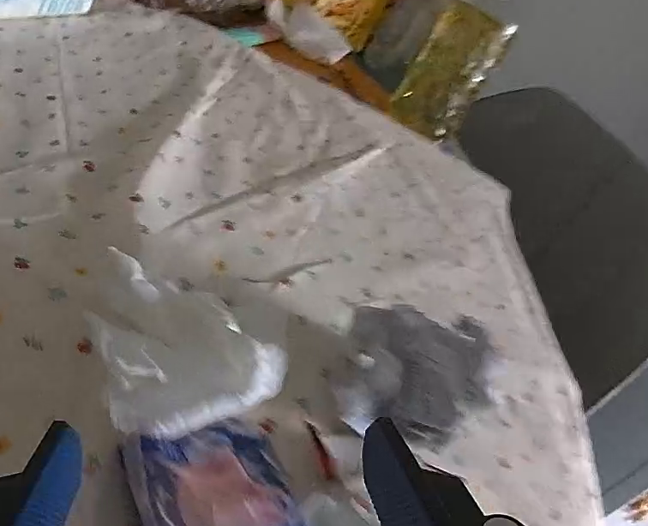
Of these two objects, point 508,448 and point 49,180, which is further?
point 508,448

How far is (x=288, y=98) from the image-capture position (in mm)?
478

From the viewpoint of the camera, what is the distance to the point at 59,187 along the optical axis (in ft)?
0.769

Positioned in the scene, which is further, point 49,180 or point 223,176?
point 223,176

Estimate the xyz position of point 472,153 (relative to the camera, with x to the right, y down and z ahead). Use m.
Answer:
(0.235, -0.168, 0.787)

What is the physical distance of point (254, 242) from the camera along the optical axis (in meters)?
0.284

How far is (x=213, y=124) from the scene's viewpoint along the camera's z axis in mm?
366

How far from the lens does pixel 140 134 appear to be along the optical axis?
1.006 feet

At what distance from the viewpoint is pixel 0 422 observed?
0.141 metres

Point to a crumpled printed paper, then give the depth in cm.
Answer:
(425, 363), 20.5 cm

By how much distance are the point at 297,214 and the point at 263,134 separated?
0.334ft

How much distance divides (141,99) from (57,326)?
0.723 ft

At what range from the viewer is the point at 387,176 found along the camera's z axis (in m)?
0.459

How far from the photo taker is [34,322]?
0.174 metres

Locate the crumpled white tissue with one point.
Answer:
(177, 345)

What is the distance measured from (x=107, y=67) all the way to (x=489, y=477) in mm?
376

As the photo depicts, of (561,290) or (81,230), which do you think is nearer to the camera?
(81,230)

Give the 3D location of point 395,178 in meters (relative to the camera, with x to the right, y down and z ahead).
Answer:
(0.066, -0.075, 0.469)

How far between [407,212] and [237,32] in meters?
0.294
